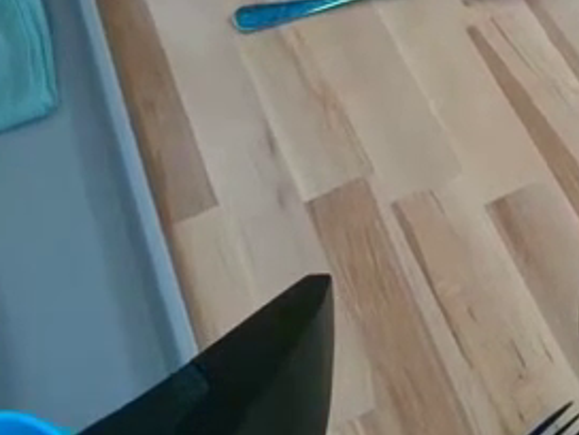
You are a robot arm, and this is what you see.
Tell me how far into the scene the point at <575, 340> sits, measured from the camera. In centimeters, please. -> Its depth is about 33.6 centimeters.
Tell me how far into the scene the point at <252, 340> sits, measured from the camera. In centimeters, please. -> Its depth is about 8.2 centimeters.
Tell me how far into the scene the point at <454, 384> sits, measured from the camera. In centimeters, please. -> Its depth is about 34.1 centimeters.
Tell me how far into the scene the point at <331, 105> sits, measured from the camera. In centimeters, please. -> Its depth is about 41.5 centimeters.
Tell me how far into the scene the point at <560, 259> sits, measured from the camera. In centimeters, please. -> Its depth is about 35.3 centimeters.
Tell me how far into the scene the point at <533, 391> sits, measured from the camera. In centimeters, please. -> Its depth is about 33.2 centimeters.
